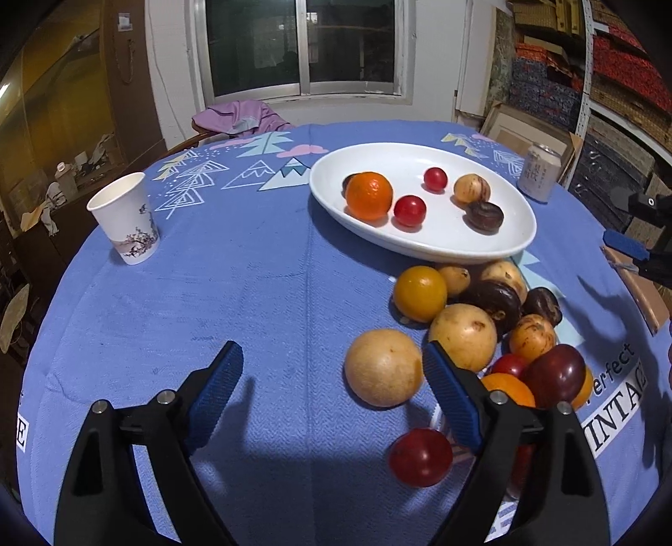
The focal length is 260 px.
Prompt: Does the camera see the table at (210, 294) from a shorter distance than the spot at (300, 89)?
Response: yep

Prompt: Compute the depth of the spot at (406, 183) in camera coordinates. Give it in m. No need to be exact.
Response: 0.30 m

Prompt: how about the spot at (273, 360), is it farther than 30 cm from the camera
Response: nope

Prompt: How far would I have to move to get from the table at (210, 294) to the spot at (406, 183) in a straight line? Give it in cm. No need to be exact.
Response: 26 cm

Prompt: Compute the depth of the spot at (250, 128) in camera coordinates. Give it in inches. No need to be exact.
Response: 35 in

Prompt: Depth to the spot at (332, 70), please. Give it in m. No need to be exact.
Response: 1.09 m

